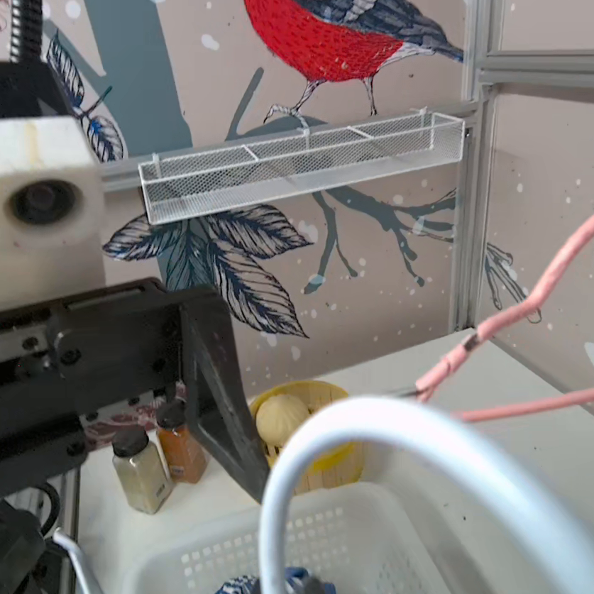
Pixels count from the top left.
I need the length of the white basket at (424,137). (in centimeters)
46.5 cm
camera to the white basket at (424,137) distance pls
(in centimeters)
72.1 cm
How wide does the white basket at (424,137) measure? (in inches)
3.5 in
